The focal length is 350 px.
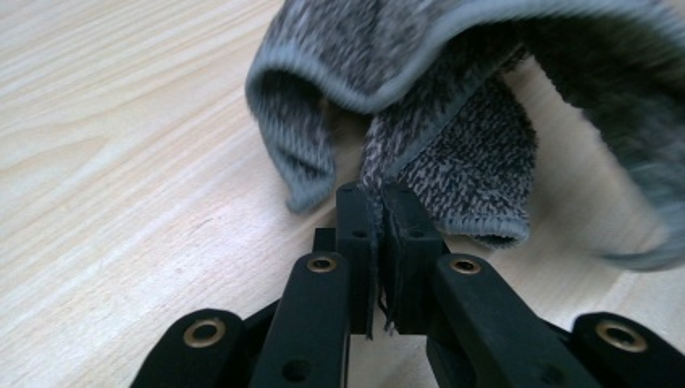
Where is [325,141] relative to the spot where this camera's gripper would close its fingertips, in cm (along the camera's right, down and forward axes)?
(-1.4, -2.2, -1.5)

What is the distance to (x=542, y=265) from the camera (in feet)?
0.360

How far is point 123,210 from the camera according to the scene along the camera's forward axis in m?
0.121

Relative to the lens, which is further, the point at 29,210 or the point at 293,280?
the point at 29,210

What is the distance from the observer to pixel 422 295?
0.074m

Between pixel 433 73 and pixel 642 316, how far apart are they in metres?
0.093

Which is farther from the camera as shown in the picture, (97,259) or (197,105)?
(197,105)

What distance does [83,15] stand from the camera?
0.182 m

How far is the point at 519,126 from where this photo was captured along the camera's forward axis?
10.3cm

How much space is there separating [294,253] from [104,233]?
0.065 m

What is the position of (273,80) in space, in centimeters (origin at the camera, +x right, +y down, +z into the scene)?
(-1.6, -2.7, 8.2)

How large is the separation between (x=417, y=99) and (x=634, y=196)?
0.290 ft

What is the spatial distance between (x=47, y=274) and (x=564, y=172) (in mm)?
179

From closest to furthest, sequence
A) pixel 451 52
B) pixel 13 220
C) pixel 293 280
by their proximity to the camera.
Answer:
pixel 293 280, pixel 451 52, pixel 13 220

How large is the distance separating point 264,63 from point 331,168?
0.034 m

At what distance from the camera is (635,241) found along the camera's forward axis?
11.3cm

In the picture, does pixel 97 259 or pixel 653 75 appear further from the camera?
pixel 97 259

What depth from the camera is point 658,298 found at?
0.104 m

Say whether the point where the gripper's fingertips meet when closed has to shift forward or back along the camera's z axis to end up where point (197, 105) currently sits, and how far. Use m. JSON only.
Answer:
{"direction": "forward", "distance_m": 0.033}

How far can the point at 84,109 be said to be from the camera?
0.147m

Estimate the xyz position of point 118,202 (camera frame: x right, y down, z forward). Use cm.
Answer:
(-7.9, 0.3, 12.3)

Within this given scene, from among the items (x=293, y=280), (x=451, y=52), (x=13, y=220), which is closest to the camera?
(x=293, y=280)

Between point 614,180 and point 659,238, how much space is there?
0.077 ft

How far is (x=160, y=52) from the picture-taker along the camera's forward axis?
6.52 inches

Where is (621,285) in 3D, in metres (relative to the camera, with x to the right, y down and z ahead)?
(0.085, 0.028, 0.106)

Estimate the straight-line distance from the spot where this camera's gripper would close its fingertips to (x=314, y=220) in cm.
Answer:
2.0

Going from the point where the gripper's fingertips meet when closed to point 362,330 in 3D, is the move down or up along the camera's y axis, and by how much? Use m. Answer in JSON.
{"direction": "down", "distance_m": 0.023}
